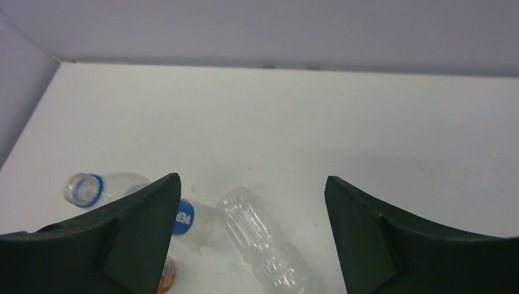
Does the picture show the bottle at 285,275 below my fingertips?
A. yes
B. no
A.
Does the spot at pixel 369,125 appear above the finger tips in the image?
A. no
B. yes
B.
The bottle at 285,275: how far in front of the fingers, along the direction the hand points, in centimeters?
1.8 centimeters
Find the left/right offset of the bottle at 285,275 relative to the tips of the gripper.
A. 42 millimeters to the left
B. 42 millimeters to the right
B.
